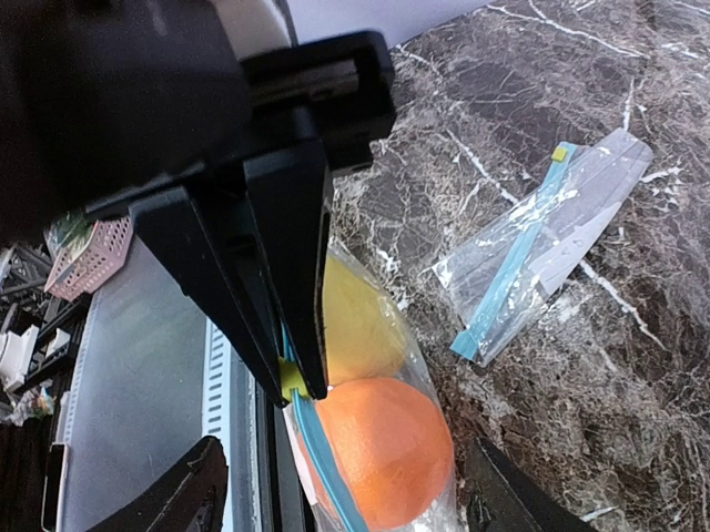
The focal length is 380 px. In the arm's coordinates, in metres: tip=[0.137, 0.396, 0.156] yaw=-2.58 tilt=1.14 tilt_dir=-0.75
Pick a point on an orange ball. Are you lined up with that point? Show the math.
Orange ball: pixel (388, 435)
Spot straight below the gripper: (415, 471)
Offset right in the picture ~ -0.008 m
Offset up in the picture ~ 0.016 m
Picture right, in the arm's axes = (cos(yaw), sin(yaw)) = (cos(-2.58), sin(-2.58)) = (-0.846, -0.533)
Picture up, in the arm's axes = (-sin(yaw), cos(yaw)) = (0.533, -0.846)
Move = offset right * picture right + offset up * picture up = -0.008 * (-0.846, -0.533) + 0.016 * (0.533, -0.846) = (0.015, -0.009) m
Target = tip + move = (0.137, 0.396) + (0.015, -0.009) = (0.152, 0.387) m
Distance to move = sqrt(0.015**2 + (-0.009)**2) = 0.017 m
Lined up (within 0.02 m)? 0.017 < 0.02, so yes
